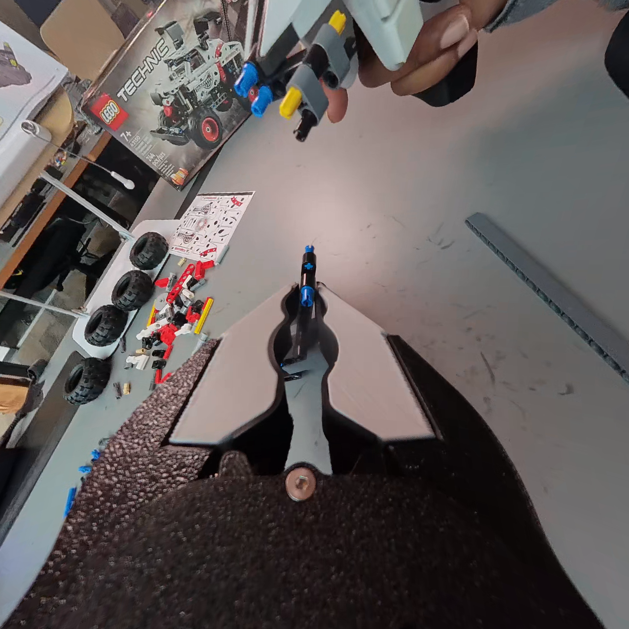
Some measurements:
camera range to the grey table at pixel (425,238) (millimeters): 191
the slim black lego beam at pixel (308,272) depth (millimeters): 132
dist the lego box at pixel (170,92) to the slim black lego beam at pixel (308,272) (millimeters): 405
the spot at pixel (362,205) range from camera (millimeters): 233
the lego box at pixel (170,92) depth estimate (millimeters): 356
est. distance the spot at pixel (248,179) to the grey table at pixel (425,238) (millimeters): 261
